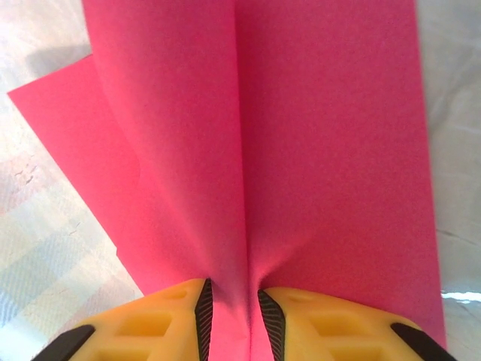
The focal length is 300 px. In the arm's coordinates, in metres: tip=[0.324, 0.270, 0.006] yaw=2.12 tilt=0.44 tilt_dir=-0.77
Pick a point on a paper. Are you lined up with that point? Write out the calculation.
Paper: pixel (241, 141)
Going straight down, the gripper lands at: (241, 293)
Offset right in the picture ~ 0.001 m
Offset up in the picture ~ 0.053 m
Picture right, in the arm's axes = (cos(yaw), sin(yaw)) = (cos(2.12), sin(2.12)) = (-0.522, 0.853)
Picture up, in the arm's axes = (-sin(yaw), cos(yaw)) = (-0.853, -0.522)
Move = offset right * picture right + offset up * picture up = 0.001 * (-0.522, 0.853) + 0.053 * (-0.853, -0.522) = (-0.046, -0.027) m
Goal = tip + move = (0.324, 0.270) + (-0.046, -0.027) = (0.278, 0.243) m
Length of the move = sqrt((-0.046)**2 + (-0.027)**2) = 0.053 m
Lined up (within 0.02 m)? 0.053 >= 0.02, so no
